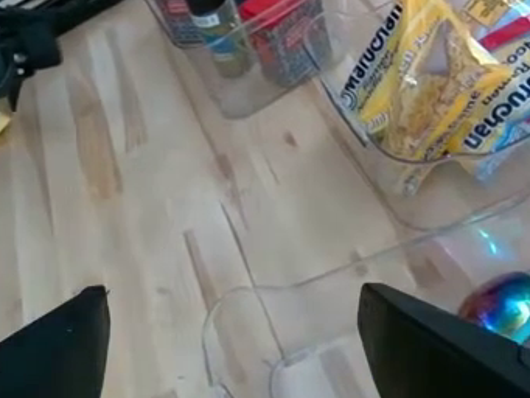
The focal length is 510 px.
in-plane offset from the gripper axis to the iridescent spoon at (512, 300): right 19.4 cm / down 10.5 cm
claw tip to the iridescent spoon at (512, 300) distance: 29.4 cm
